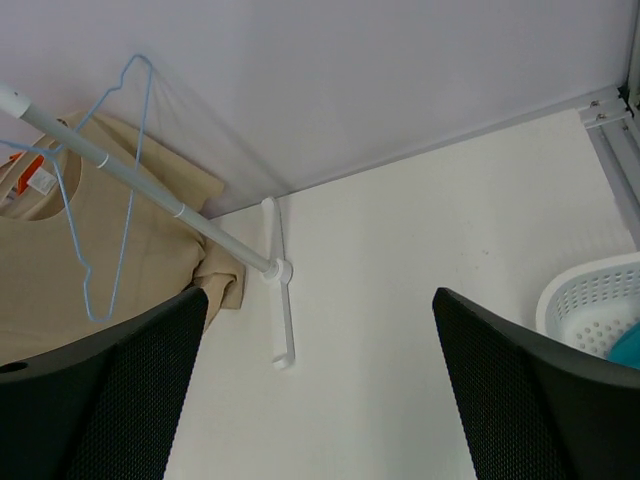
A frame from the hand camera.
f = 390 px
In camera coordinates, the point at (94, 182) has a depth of 25.1 inches.
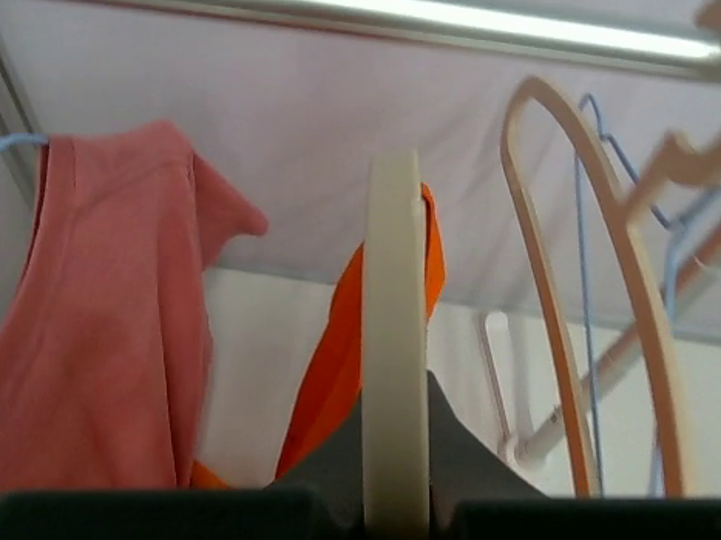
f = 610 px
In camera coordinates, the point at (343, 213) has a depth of 26.6 inches.
